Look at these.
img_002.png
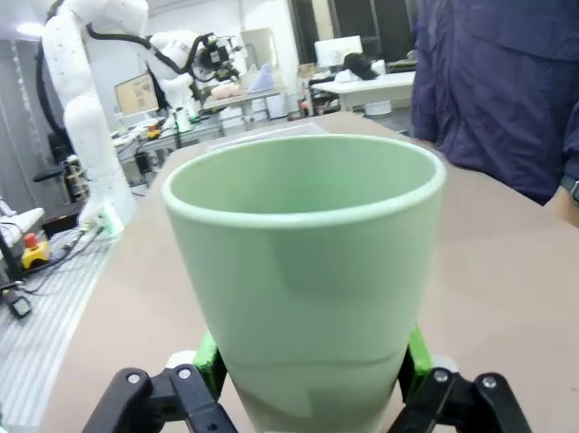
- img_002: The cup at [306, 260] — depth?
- 66 millimetres
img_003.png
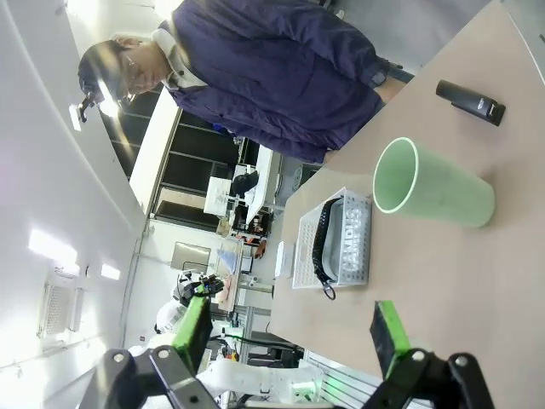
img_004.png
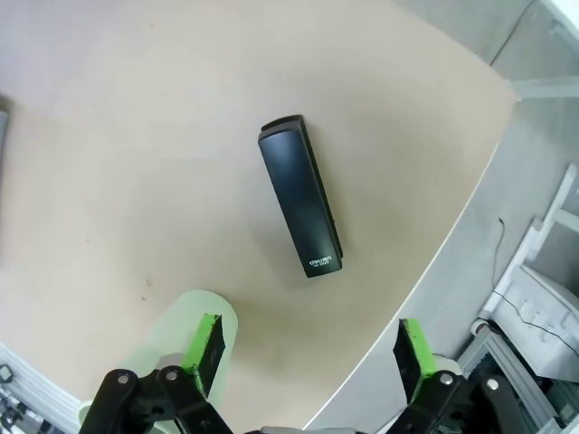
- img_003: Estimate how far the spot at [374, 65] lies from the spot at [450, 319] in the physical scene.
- 572 millimetres
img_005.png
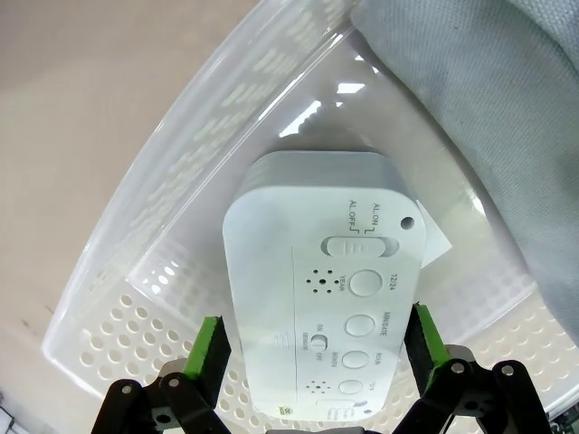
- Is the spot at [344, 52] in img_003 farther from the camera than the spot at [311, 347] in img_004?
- yes
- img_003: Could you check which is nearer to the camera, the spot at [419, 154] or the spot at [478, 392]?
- the spot at [478, 392]
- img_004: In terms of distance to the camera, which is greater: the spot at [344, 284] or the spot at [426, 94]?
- the spot at [344, 284]
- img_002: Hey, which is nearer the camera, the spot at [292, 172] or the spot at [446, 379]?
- the spot at [446, 379]
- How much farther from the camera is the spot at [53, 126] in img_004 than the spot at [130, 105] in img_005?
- 135 millimetres
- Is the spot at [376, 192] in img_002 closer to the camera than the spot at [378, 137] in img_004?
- yes
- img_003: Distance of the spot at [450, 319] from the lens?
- 403 millimetres
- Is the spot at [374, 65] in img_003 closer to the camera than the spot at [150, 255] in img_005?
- no
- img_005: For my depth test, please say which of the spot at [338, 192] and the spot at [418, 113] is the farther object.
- the spot at [418, 113]
